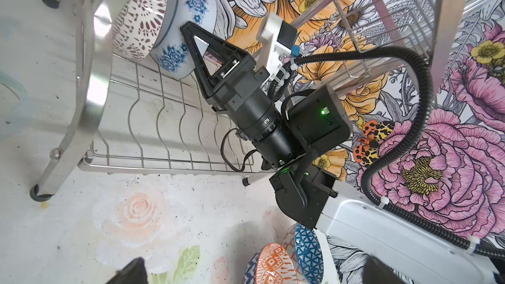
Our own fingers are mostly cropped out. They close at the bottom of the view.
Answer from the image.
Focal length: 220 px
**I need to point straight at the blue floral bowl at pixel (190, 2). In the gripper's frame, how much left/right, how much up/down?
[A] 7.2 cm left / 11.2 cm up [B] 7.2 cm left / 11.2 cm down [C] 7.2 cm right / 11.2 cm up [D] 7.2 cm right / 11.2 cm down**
A

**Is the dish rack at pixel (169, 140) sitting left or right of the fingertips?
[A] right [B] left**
B

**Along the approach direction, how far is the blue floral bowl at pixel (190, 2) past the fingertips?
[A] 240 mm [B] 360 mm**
A

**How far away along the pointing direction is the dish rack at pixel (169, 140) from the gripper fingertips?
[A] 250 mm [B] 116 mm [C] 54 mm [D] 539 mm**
A

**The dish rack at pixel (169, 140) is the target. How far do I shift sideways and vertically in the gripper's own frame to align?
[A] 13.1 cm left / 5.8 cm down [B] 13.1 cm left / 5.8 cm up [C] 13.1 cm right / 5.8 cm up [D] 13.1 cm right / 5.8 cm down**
A

